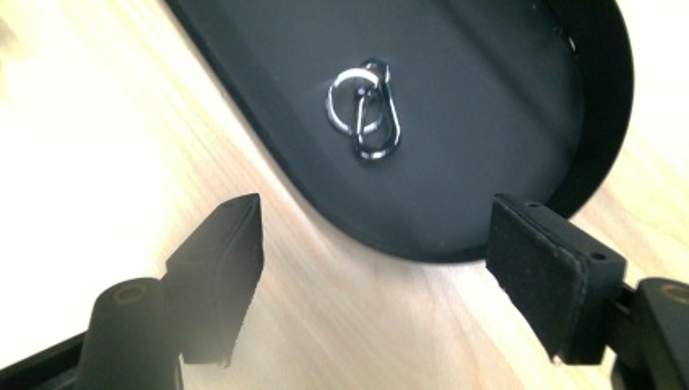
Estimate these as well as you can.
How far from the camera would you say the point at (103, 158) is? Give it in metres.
0.178 m
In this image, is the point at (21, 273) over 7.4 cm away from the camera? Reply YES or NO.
YES
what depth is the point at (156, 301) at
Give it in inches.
2.5 in
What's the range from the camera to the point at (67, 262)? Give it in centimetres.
17.5 cm
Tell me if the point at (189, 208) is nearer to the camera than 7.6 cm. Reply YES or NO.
NO
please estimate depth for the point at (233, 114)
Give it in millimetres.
177 mm
